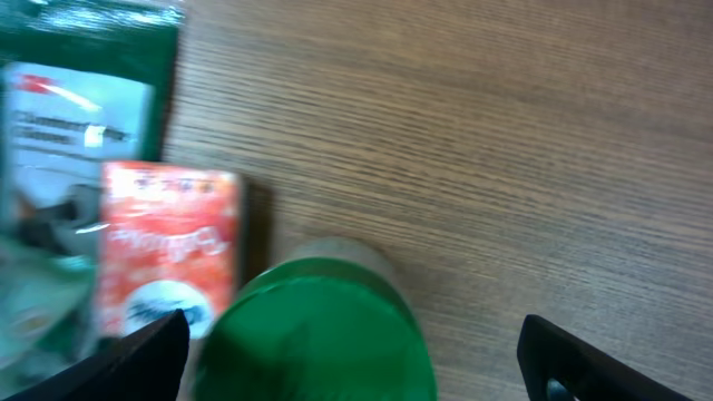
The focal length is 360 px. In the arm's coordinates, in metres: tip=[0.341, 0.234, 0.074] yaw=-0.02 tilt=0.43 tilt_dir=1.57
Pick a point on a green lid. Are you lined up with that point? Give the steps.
Green lid: pixel (315, 339)
Spot straight below the gripper: (352, 332)
Error right in the picture: about -0.010 m
Error up in the picture: about -0.001 m
Picture right, in the arm's axes = (cos(yaw), sin(yaw)) = (cos(-0.02), sin(-0.02)) = (1.000, -0.020)
Picture up, in the arm's axes = (-sin(yaw), cos(yaw)) = (0.020, 1.000)
Move = error right * picture right + error up * picture up = -0.010 * (1.000, -0.020) + (-0.001) * (0.020, 1.000) = (-0.010, -0.001) m
Goal = tip + move = (0.341, 0.234) + (-0.010, -0.001) = (0.331, 0.233) m
Length of the move = sqrt((-0.010)^2 + (-0.001)^2) = 0.010 m
Lined up (within 0.02 m)? 0.010 < 0.02, so yes
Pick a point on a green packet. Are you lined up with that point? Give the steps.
Green packet: pixel (87, 49)
Spot straight below the gripper: (352, 332)
Error right in the picture: about -0.127 m
Error up in the picture: about 0.106 m
Picture right, in the arm's axes = (cos(yaw), sin(yaw)) = (cos(-0.02), sin(-0.02)) = (1.000, -0.020)
Picture up, in the arm's axes = (-sin(yaw), cos(yaw)) = (0.020, 1.000)
Move = error right * picture right + error up * picture up = -0.127 * (1.000, -0.020) + 0.106 * (0.020, 1.000) = (-0.125, 0.109) m
Goal = tip + move = (0.341, 0.234) + (-0.125, 0.109) = (0.216, 0.343) m
Length of the move = sqrt((-0.125)^2 + 0.109^2) = 0.166 m
Lined up (within 0.02 m)? 0.166 >= 0.02, so no
